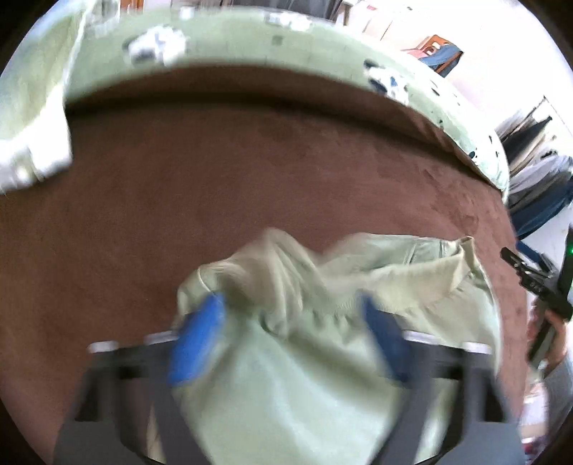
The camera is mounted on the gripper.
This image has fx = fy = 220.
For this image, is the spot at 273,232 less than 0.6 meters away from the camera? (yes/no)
yes

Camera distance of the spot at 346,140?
0.339 meters

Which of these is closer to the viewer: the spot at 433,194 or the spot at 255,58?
the spot at 255,58

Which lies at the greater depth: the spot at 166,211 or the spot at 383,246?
the spot at 383,246

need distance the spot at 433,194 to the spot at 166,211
0.455 meters

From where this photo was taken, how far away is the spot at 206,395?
0.138 meters

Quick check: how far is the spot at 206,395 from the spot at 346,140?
0.393 meters

